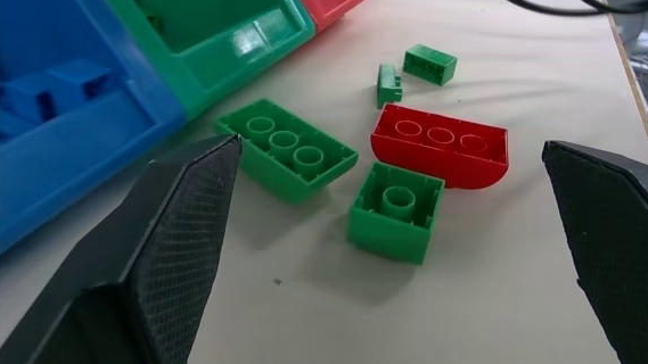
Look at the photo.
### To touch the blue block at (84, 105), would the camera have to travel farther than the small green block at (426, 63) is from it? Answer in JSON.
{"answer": "no"}

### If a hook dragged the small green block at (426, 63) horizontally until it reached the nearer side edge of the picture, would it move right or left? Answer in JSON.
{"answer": "right"}

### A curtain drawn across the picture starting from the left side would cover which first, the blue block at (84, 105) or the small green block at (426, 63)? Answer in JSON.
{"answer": "the blue block"}

